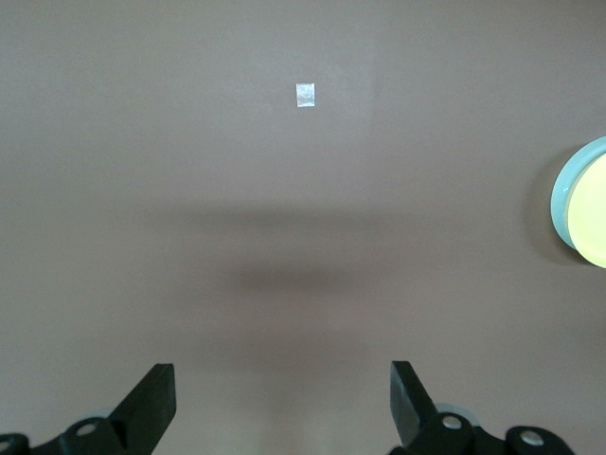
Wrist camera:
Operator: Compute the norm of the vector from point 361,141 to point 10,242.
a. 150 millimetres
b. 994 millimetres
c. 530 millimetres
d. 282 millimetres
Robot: c. 530 millimetres
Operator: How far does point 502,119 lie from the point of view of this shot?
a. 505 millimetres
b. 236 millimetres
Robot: a. 505 millimetres
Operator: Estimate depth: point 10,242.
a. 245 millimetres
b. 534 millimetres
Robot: b. 534 millimetres
